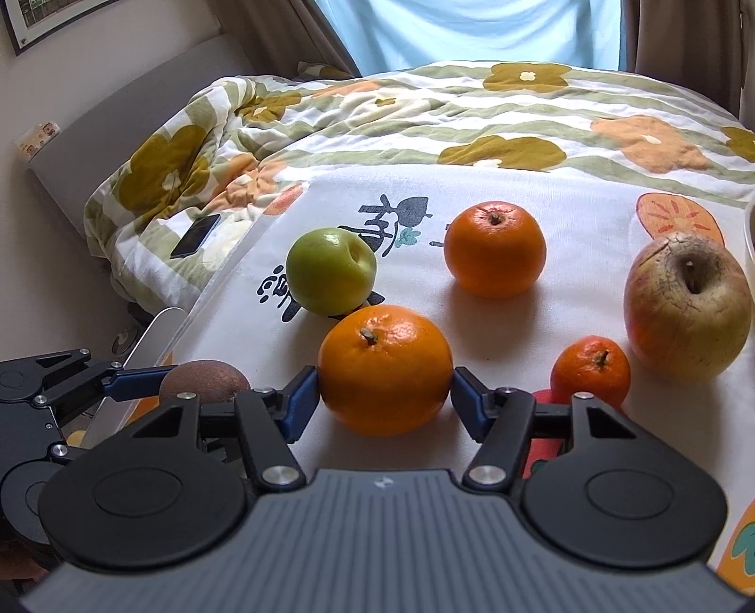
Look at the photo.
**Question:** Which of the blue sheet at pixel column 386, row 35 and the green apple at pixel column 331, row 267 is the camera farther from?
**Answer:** blue sheet

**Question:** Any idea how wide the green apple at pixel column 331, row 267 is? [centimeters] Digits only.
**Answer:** 5.2

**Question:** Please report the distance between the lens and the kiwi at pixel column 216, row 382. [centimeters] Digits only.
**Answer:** 16.3

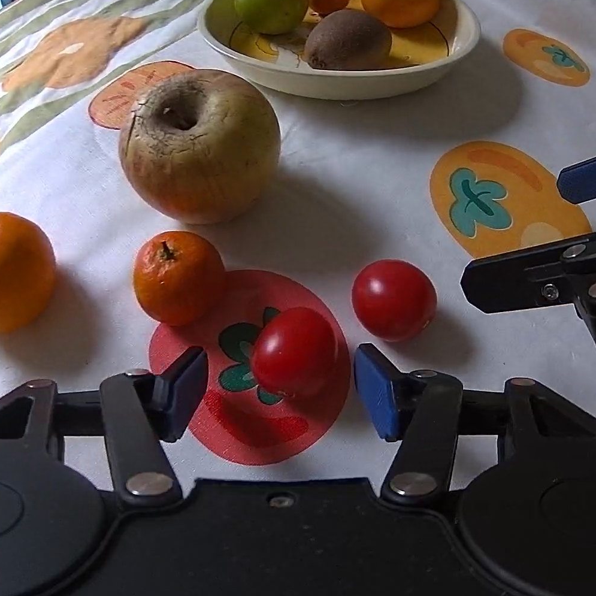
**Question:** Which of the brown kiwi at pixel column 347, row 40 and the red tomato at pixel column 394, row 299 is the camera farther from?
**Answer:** brown kiwi

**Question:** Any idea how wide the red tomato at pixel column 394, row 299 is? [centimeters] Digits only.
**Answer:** 3.3

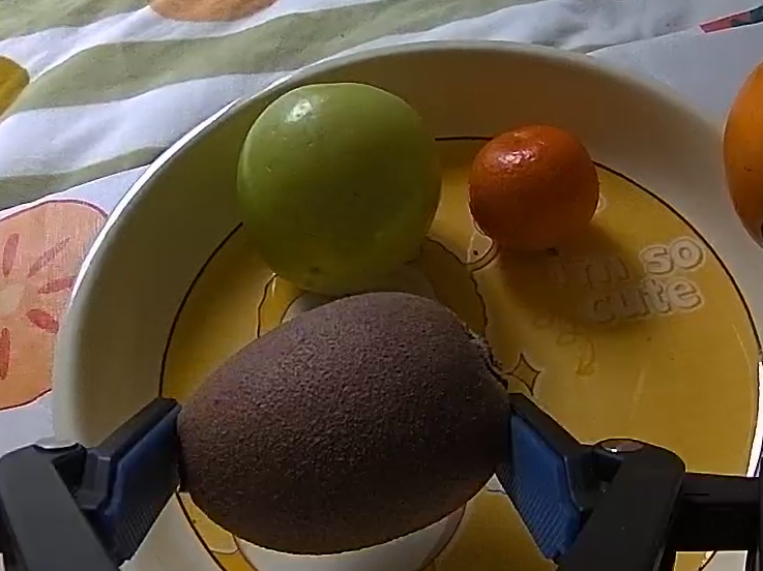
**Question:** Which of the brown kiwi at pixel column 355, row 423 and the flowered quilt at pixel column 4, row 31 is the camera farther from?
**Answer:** flowered quilt

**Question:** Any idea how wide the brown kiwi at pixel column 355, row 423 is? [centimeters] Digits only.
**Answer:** 5.8

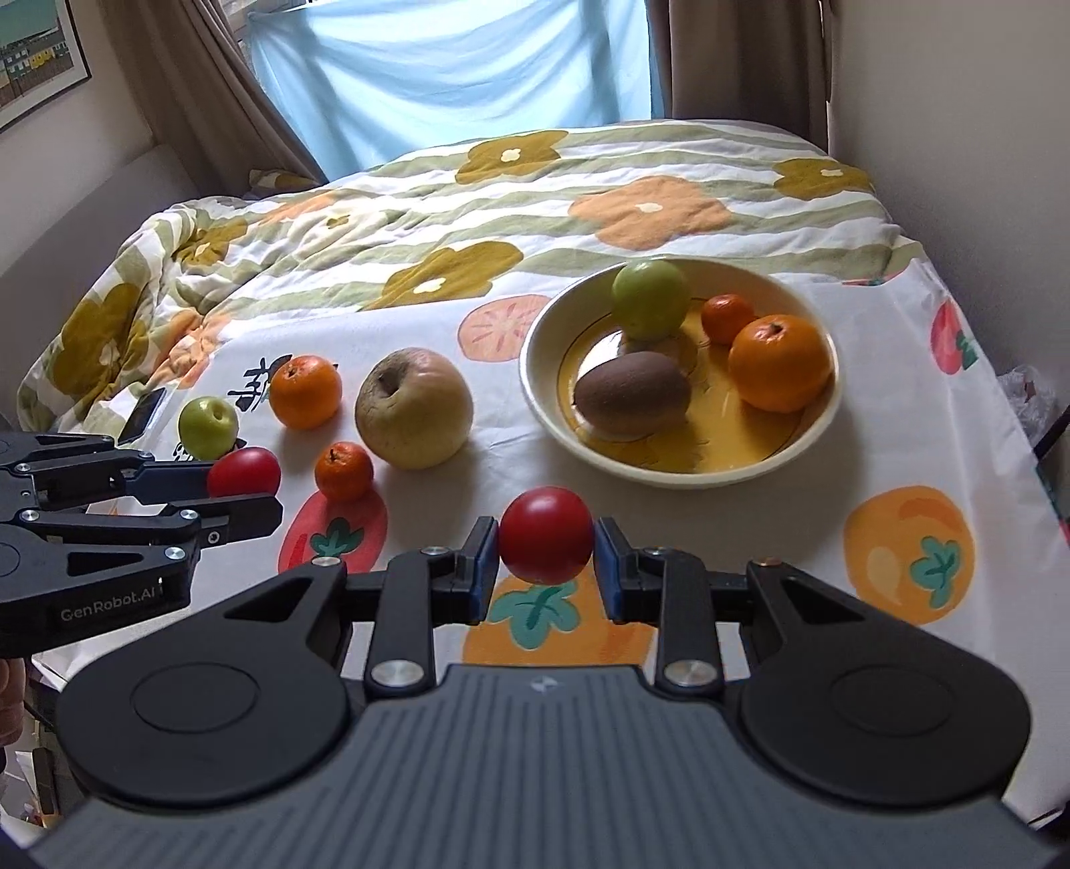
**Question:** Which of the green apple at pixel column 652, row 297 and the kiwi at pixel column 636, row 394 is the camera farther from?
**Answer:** green apple

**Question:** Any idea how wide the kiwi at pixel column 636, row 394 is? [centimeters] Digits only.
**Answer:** 6.2

